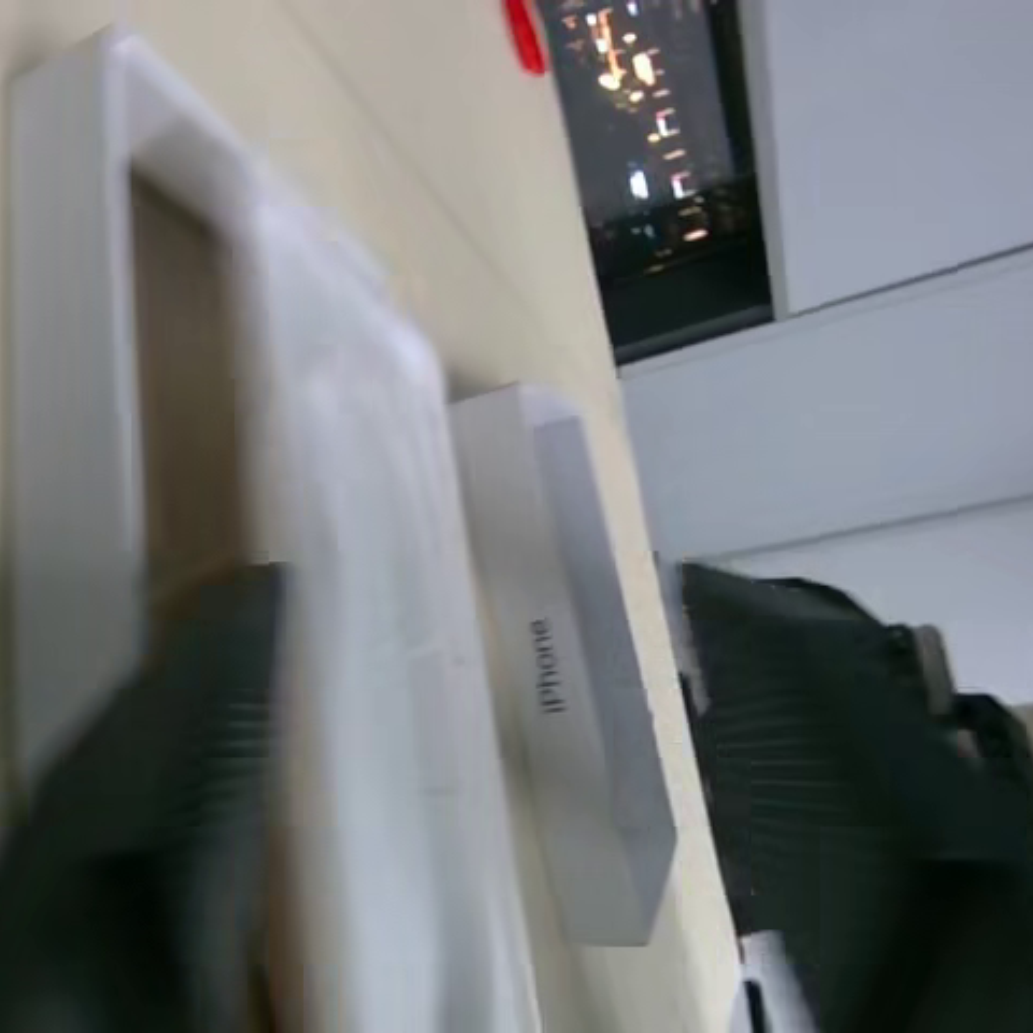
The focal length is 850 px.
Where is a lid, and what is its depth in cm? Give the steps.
Pixel: (573, 700)
Endpoints: (501, 390), (631, 946)
Apparent size = sqrt((631 - 501)**2 + (946 - 390)**2) = 571 px
Physical size ~ 19.0 cm
Distance = focal length * physical size / apparent size = 850 * 19.0 / 571 = 28.3 cm
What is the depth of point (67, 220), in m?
0.117
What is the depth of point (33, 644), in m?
0.103
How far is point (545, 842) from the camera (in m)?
0.281
